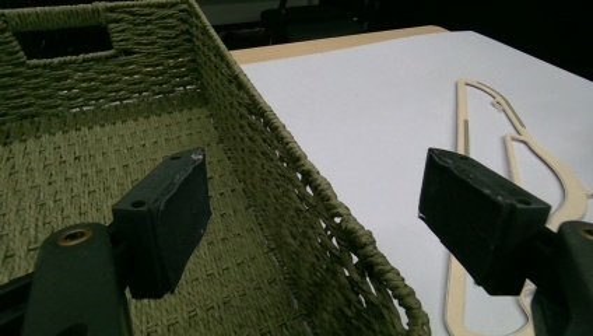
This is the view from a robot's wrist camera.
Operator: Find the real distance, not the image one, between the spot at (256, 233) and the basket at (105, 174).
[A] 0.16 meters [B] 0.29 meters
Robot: A
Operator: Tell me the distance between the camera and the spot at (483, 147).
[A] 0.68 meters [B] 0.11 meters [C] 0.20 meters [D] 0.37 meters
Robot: D
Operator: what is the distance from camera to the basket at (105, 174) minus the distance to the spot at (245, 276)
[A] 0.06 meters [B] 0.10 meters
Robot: A
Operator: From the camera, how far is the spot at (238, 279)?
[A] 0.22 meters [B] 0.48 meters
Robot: A
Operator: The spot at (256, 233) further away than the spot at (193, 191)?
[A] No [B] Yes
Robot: B
